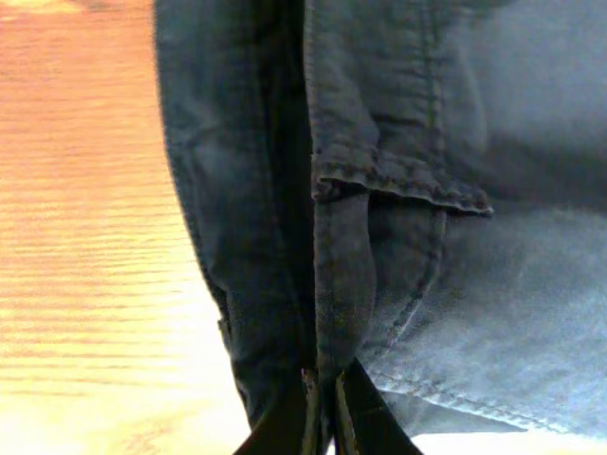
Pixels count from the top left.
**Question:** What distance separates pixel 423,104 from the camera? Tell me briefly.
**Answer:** In this image, the depth of pixel 423,104 is roughly 7.0 inches.

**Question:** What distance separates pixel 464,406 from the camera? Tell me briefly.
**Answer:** In this image, the depth of pixel 464,406 is roughly 7.5 inches.

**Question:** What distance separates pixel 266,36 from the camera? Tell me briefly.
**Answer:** In this image, the depth of pixel 266,36 is roughly 6.7 inches.

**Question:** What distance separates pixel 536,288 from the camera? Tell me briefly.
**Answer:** In this image, the depth of pixel 536,288 is roughly 7.1 inches.

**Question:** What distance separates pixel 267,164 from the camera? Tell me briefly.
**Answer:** In this image, the depth of pixel 267,164 is roughly 6.9 inches.

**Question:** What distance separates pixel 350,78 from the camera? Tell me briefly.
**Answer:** In this image, the depth of pixel 350,78 is roughly 6.8 inches.

